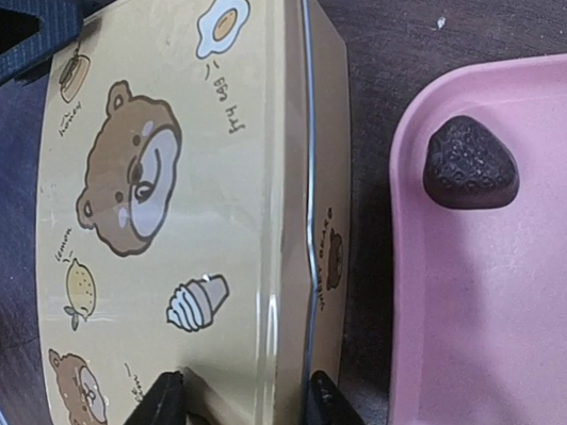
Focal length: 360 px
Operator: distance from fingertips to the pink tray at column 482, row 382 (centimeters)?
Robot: 8.0
